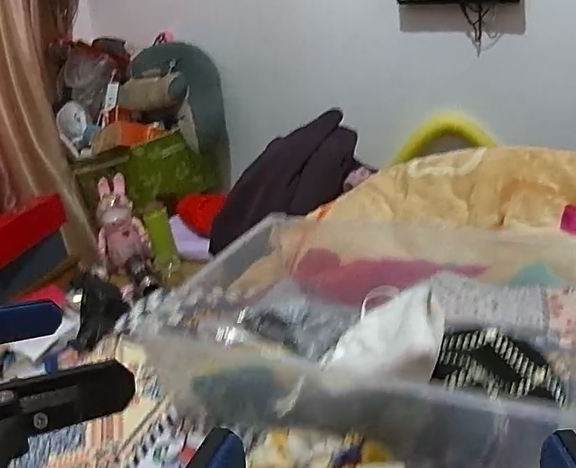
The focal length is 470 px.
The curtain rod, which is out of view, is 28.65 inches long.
Input: Let me check the distance from the surface at (102,274) to the box near (555,303).
Output: Around 1.141 m
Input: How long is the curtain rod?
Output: 28.65 inches
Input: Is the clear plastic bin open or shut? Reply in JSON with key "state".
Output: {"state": "open"}
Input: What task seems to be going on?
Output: The gripper seems to be putting items into or taking them out of a plastic bin.
Input: what is distance of the box near (555,303) to the camera
Output: Around 0.285 m
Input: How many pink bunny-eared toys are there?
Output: There is one pink bunny-eared toy.
